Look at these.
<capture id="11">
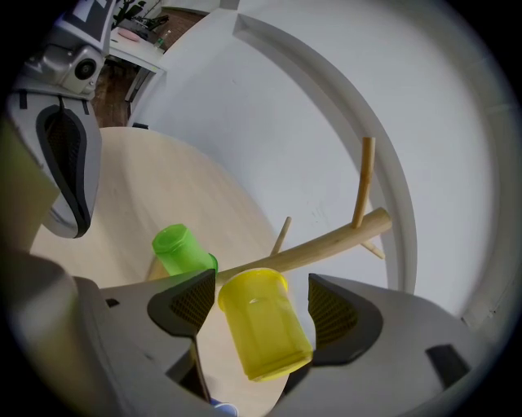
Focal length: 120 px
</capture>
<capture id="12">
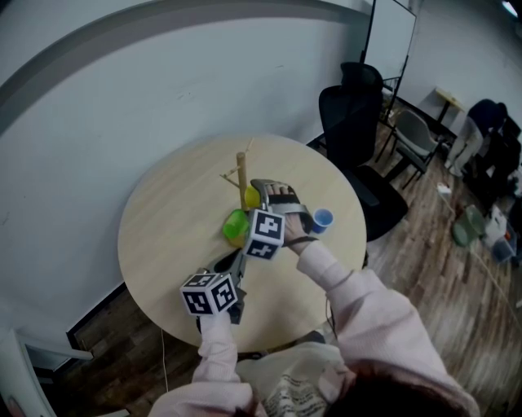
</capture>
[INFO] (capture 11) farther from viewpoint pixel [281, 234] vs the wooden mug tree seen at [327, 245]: pixel [281, 234]
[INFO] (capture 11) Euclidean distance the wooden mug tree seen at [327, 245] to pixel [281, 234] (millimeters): 65
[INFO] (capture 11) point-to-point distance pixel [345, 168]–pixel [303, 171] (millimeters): 226
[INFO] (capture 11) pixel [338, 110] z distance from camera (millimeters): 489
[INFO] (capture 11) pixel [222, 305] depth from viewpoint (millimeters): 106
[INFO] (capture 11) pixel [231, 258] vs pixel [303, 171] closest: pixel [231, 258]
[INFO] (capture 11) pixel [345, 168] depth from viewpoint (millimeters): 560
